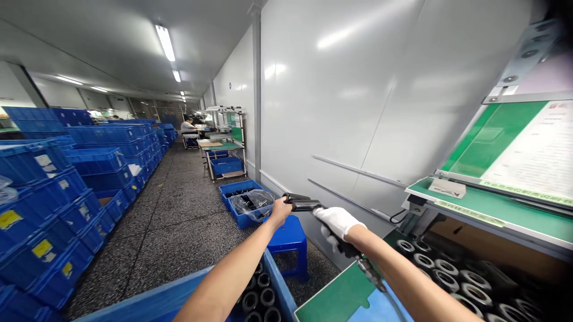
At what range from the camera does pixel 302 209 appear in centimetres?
50.3

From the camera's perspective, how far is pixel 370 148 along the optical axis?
784 mm

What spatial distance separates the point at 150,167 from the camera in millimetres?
3131

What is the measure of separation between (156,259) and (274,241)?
4.121 ft

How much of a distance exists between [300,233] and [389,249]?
0.884 metres

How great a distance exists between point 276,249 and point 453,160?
1.118 meters

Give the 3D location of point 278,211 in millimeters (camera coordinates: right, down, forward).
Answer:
(-19, 223, 464)

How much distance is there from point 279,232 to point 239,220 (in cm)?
74.1

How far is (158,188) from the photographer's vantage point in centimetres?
265.6

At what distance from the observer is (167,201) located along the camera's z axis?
223.1 centimetres

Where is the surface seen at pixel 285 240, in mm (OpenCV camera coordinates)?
(12, 725, 951)

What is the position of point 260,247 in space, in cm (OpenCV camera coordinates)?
(-6.2, 30.1, 36.2)

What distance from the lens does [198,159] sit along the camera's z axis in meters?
4.347

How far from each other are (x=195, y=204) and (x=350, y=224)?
246.0 centimetres

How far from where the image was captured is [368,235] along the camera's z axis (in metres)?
0.250

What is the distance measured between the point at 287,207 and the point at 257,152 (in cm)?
174.1

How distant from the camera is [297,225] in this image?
1050mm

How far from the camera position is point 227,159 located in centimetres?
292.4
